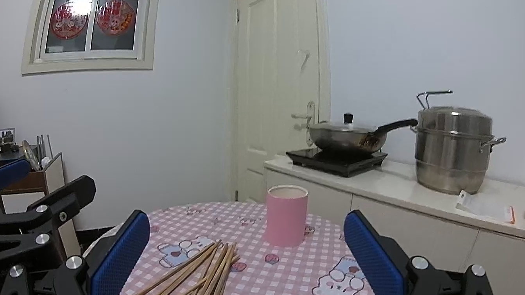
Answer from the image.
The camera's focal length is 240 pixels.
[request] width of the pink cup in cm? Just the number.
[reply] 7.6
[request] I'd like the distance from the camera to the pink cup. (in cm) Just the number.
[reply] 43.0
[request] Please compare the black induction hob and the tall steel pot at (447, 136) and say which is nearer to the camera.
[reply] tall steel pot
